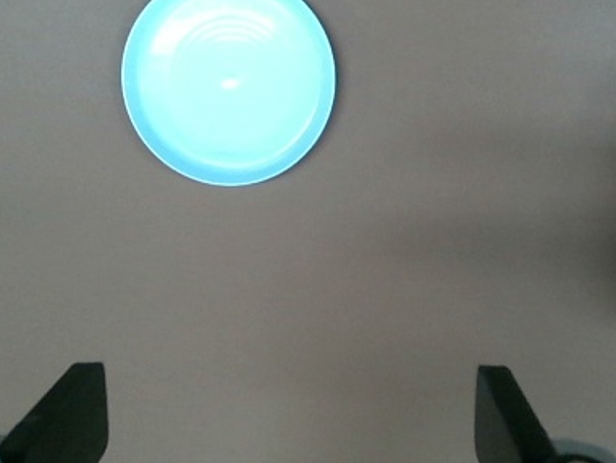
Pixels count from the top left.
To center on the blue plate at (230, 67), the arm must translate left.
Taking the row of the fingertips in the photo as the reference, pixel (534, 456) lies below it.
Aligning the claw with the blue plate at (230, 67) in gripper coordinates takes 7.8 cm to the left and 11.2 cm up.
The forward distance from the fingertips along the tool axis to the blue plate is 39.6 cm.
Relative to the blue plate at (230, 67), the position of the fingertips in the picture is lower.
